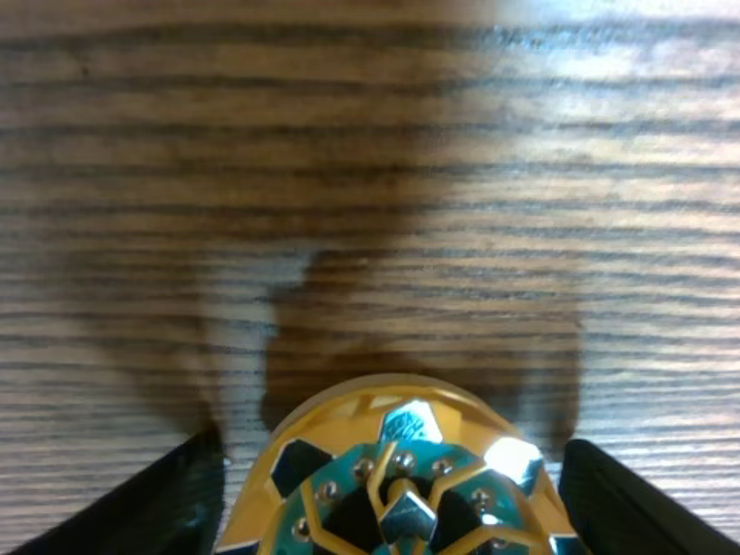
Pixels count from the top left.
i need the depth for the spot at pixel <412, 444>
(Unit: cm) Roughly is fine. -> 8
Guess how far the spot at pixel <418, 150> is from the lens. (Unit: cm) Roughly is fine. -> 7
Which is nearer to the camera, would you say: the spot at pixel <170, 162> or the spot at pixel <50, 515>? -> spot at pixel <170, 162>
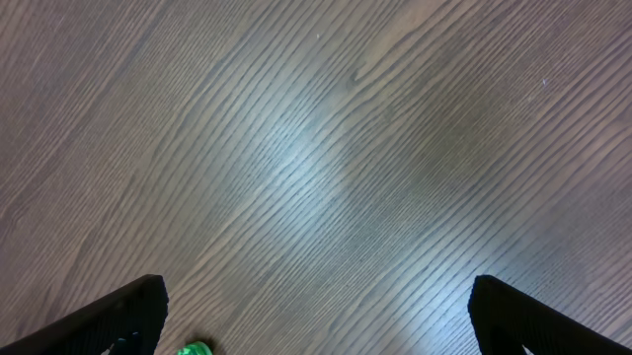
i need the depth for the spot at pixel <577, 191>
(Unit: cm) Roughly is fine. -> 31
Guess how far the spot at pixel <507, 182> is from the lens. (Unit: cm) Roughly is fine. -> 32
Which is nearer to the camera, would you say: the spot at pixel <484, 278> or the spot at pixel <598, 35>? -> spot at pixel <484, 278>
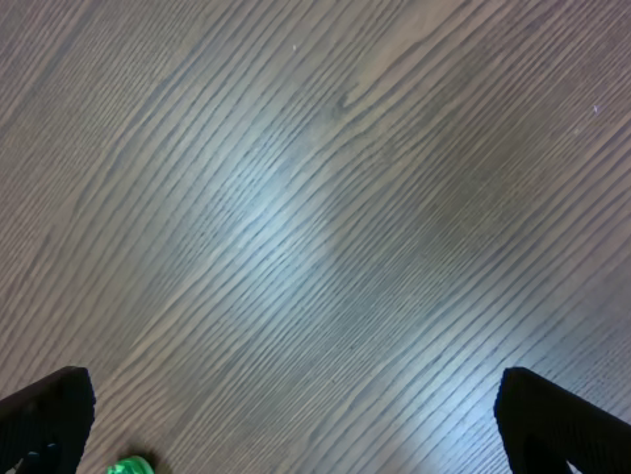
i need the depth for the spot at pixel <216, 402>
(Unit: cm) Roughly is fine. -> 37
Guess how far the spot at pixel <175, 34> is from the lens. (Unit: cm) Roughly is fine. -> 33
